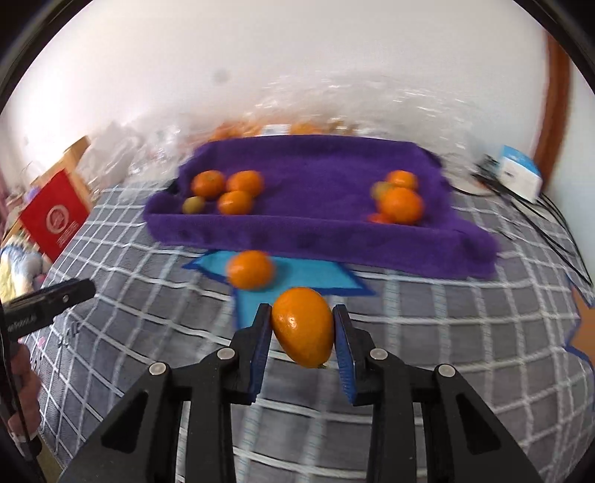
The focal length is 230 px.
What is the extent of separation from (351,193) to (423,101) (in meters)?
0.251

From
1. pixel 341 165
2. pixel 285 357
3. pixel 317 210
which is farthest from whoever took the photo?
pixel 341 165

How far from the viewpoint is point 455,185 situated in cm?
27.6

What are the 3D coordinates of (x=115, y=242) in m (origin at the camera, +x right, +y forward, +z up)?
(-0.256, 0.239, 0.016)

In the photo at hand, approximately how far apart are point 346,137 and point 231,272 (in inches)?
10.25

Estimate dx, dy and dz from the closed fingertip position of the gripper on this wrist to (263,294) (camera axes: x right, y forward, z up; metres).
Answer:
(-0.032, 0.051, 0.004)

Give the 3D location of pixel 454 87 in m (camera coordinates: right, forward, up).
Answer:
(0.312, 0.295, 0.341)

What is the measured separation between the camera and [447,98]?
26.4 cm

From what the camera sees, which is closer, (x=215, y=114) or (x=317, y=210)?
(x=317, y=210)

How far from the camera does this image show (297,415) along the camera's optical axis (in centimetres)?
11.4

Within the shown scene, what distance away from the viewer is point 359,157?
30.9 centimetres

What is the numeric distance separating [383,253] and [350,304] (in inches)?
1.98

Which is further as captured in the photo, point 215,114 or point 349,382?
point 215,114

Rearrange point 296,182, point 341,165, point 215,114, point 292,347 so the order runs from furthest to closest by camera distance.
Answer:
point 215,114
point 341,165
point 296,182
point 292,347

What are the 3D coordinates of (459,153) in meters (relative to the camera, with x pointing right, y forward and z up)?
(0.286, 0.315, 0.182)

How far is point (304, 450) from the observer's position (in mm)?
97

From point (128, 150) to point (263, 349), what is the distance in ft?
2.116

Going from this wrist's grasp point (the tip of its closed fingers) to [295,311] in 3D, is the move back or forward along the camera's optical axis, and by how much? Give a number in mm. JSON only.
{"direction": "back", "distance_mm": 27}

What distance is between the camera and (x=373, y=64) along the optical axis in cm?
31.7

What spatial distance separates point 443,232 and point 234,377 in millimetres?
177

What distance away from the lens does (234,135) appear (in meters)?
0.408

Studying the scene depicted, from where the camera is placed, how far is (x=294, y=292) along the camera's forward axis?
0.112 m

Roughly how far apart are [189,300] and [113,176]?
0.536 metres

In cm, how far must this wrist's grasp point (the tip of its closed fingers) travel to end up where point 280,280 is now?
6.3

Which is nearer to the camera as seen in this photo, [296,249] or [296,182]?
[296,249]

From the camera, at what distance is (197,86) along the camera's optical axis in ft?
1.329

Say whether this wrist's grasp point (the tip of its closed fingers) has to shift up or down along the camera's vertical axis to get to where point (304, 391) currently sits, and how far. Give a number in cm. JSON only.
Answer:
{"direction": "down", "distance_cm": 4.9}
